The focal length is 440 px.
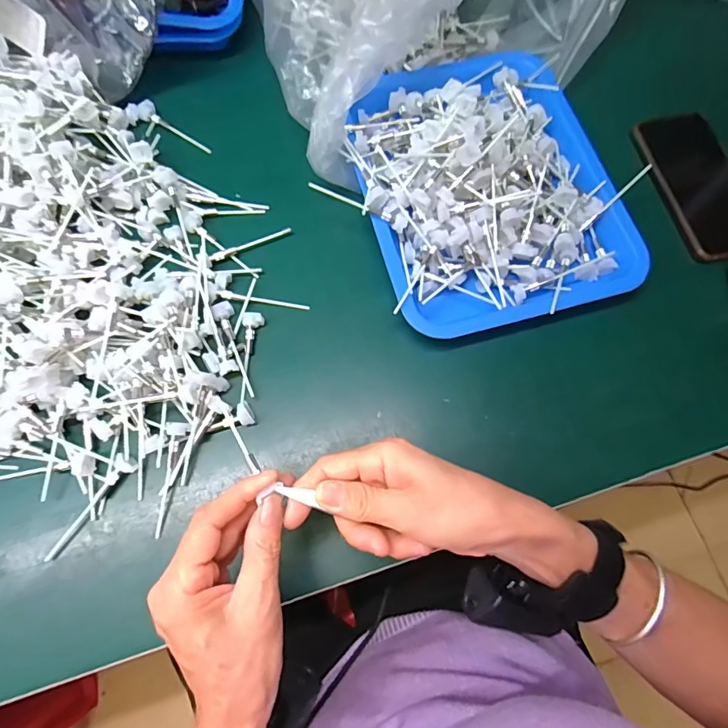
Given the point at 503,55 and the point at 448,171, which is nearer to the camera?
the point at 448,171

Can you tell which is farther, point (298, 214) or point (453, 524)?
point (298, 214)

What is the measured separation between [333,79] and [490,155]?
14.6 cm

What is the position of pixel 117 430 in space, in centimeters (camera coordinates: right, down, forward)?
(-19.5, 5.3, 35.3)

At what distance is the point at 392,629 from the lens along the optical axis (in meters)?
0.447

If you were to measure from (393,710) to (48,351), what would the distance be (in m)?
0.373

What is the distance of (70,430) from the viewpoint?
362 mm

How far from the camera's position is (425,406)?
37.4 centimetres

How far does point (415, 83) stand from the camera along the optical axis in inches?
17.69

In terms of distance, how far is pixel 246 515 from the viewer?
259 mm

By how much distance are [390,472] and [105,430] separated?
0.236 metres

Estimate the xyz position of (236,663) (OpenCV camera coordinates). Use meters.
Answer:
(-0.064, 0.150, 0.223)

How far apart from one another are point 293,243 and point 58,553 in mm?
315

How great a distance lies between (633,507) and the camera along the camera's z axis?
1151 mm

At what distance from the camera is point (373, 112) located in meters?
0.449

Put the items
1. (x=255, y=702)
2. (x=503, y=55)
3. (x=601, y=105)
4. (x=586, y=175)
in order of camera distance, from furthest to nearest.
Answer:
(x=601, y=105) → (x=503, y=55) → (x=586, y=175) → (x=255, y=702)

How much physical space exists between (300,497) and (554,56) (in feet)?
1.621

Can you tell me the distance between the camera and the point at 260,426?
0.367 m

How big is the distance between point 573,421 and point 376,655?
264mm

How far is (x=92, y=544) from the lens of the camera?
33.7 centimetres

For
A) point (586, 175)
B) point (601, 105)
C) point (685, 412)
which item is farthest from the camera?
point (601, 105)

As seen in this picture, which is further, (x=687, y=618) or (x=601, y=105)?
(x=601, y=105)

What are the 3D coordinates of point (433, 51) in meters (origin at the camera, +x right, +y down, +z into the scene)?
(0.071, -0.321, 0.457)
